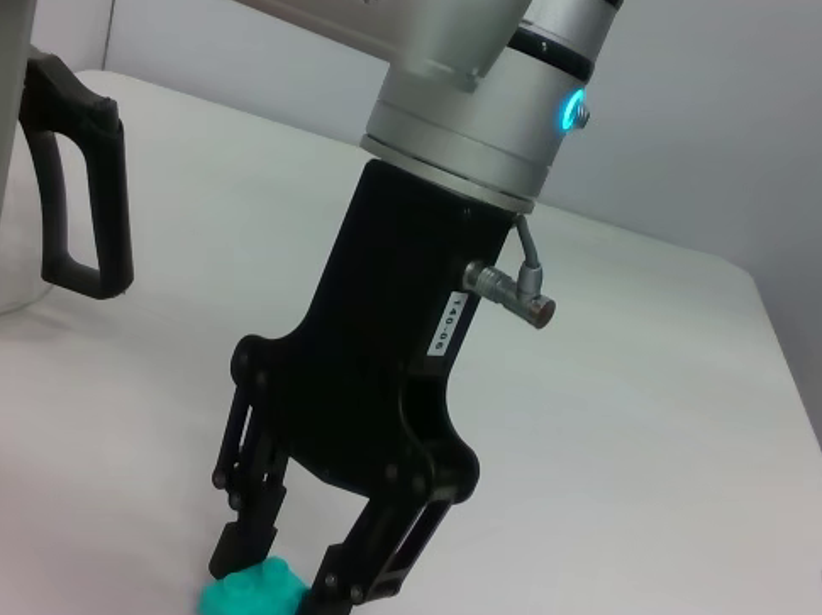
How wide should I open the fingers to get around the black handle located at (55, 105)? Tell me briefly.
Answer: The black handle located at (55, 105) is roughly 3.9 centimeters across.
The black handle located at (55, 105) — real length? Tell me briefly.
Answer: Measured along its longest side, the black handle located at (55, 105) is about 10.3 centimeters.
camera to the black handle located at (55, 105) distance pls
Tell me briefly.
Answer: The range from the camera to the black handle located at (55, 105) is 44.3 centimeters.
